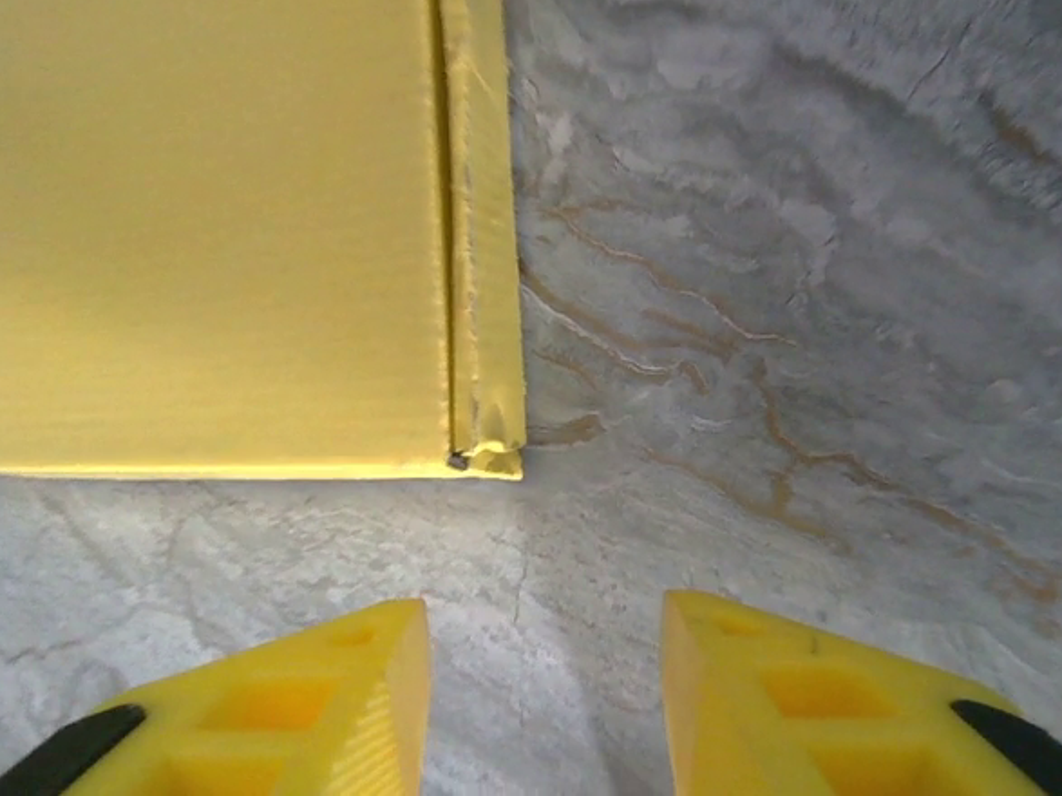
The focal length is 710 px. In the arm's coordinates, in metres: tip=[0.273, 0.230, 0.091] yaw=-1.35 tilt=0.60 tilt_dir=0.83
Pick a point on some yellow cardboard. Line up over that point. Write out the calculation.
Yellow cardboard: at (236, 225)
Spot straight below the gripper: (660, 526)
Error right in the image ≈ -0.089 m
Error up in the image ≈ 0.071 m
Image right, in the arm's axes = (cos(yaw), sin(yaw)) = (cos(-1.35), sin(-1.35)) = (0.219, -0.976)
Image up, in the arm's axes = (-sin(yaw), cos(yaw)) = (0.976, 0.219)
Move = error right · image right + error up · image up = -0.089 · (0.219, -0.976) + 0.071 · (0.976, 0.219) = (0.050, 0.102) m
New position = tip + move = (0.273, 0.230) + (0.050, 0.102) = (0.323, 0.332) m
Length of the move = √(0.050² + 0.102²) = 0.114 m
Already lined up (within 0.02 m)? 0.114 ≥ 0.02, so no
